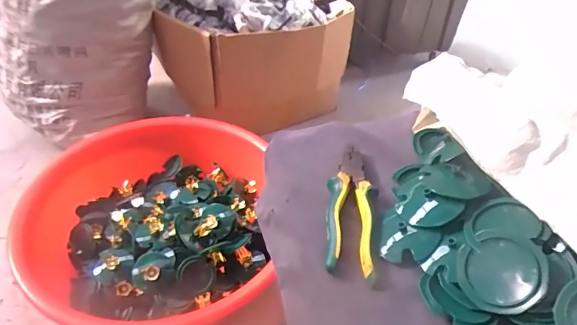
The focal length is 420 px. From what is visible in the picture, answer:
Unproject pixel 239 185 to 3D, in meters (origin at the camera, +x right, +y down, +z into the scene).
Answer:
(-0.128, 0.060, 1.103)

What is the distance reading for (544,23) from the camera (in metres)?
1.792

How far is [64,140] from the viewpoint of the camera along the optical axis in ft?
3.725

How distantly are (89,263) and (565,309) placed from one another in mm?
842

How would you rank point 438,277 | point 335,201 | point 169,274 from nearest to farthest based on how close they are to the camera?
point 438,277 < point 335,201 < point 169,274

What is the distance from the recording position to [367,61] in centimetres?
161.0

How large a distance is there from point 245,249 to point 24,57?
0.723 metres

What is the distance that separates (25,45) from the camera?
1.015 meters

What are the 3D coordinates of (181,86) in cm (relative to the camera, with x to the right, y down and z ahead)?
(-34.5, -24.3, 136.4)

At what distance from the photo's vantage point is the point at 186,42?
1165 millimetres

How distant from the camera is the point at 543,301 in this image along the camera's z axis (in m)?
0.375

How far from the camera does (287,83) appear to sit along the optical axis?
3.942 ft

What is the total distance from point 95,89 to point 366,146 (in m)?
0.809

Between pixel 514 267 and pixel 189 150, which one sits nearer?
pixel 514 267

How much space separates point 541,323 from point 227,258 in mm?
616

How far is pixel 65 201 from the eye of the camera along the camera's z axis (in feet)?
3.036

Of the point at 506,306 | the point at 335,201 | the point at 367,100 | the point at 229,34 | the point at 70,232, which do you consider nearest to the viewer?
the point at 506,306

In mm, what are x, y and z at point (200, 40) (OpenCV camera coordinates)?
(-231, -320, 1111)

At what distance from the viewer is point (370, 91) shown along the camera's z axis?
5.440 ft

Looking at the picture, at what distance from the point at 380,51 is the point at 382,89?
0.152 m

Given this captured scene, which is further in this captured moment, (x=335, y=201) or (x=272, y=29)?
(x=272, y=29)

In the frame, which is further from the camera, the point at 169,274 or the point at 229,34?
the point at 229,34

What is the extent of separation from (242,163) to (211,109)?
0.757 feet
